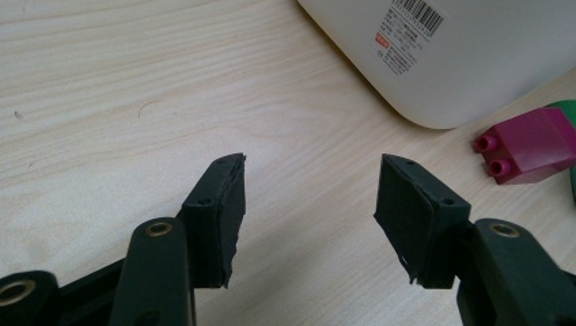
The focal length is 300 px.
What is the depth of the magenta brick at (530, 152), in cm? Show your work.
Physical size ≈ 3.7 cm
Endpoints: (516, 117), (541, 179)
Size in pixels = sqrt((541 - 516)^2 + (179 - 117)^2) = 67 px
Depth = focal length * physical size / size in pixels = 300 * 3.7 / 67 = 16.6 cm
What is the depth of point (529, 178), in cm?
16.1
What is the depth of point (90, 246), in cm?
11.5
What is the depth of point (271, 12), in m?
0.21
